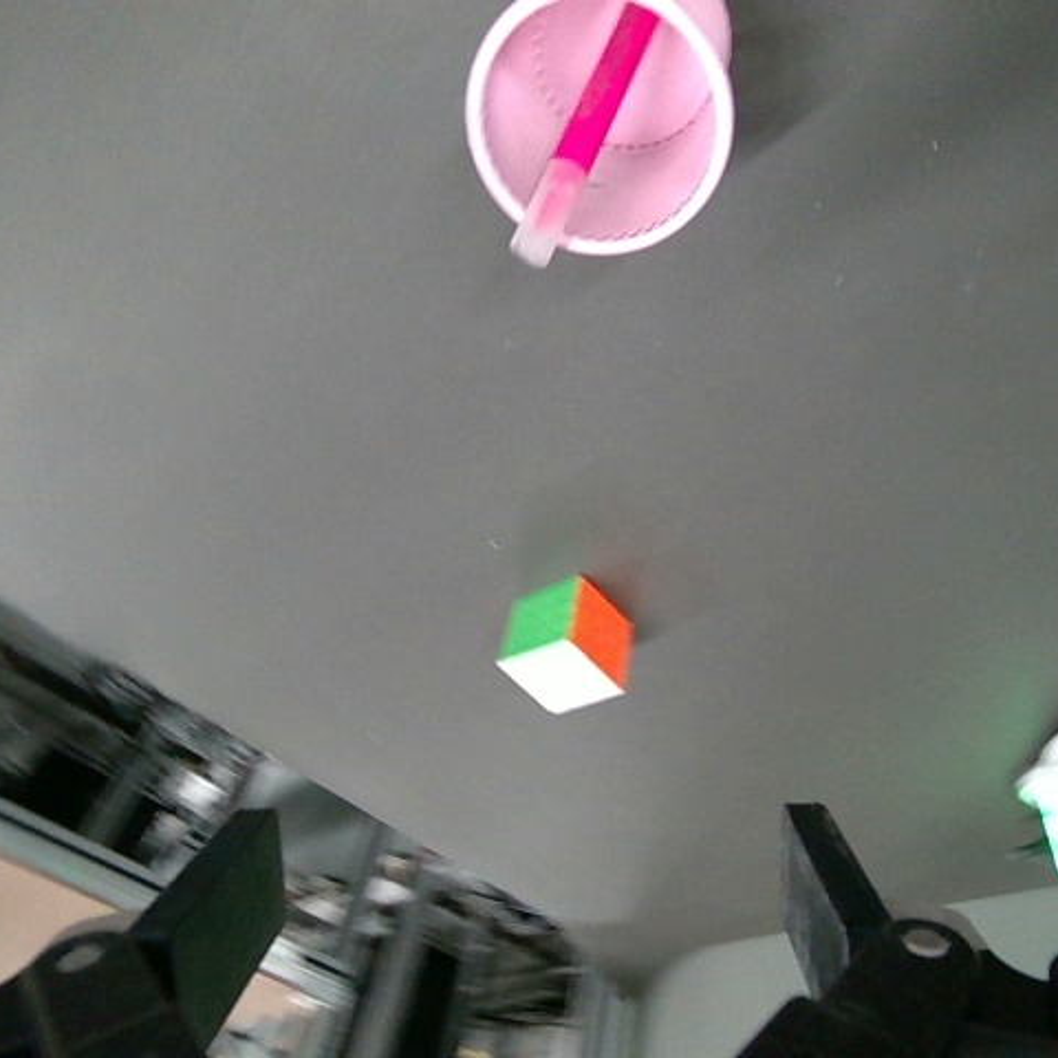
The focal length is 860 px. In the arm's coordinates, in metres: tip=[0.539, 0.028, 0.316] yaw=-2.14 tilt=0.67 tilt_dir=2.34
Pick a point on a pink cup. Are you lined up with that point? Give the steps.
Pink cup: at (657, 170)
Spot straight below the gripper: (684, 210)
Offset right in the picture ~ -0.010 m
Offset up in the picture ~ 0.029 m
Picture right, in the arm's axes = (cos(yaw), sin(yaw)) = (cos(-2.14), sin(-2.14)) = (-0.539, -0.842)
Picture up, in the arm's axes = (-sin(yaw), cos(yaw)) = (0.842, -0.539)
Move = offset right * picture right + offset up * picture up = -0.010 * (-0.539, -0.842) + 0.029 * (0.842, -0.539) = (0.030, -0.007) m
Target = tip + move = (0.539, 0.028) + (0.030, -0.007) = (0.569, 0.021) m
Length of the move = sqrt(0.030**2 + (-0.007)**2) = 0.031 m
Lined up (within 0.02 m)? 0.031 >= 0.02, so no
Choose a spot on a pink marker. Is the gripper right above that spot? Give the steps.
Pink marker: at (565, 177)
Spot straight below the gripper: (684, 210)
Offset right in the picture ~ -0.037 m
Offset up in the picture ~ 0.048 m
Picture right, in the arm's axes = (cos(yaw), sin(yaw)) = (cos(-2.14), sin(-2.14)) = (-0.539, -0.842)
Picture up, in the arm's axes = (-sin(yaw), cos(yaw)) = (0.842, -0.539)
Move = offset right * picture right + offset up * picture up = -0.037 * (-0.539, -0.842) + 0.048 * (0.842, -0.539) = (0.060, 0.005) m
Target = tip + move = (0.539, 0.028) + (0.060, 0.005) = (0.599, 0.033) m
Length of the move = sqrt(0.060**2 + 0.005**2) = 0.060 m
Lined up (within 0.02 m)? 0.060 >= 0.02, so no
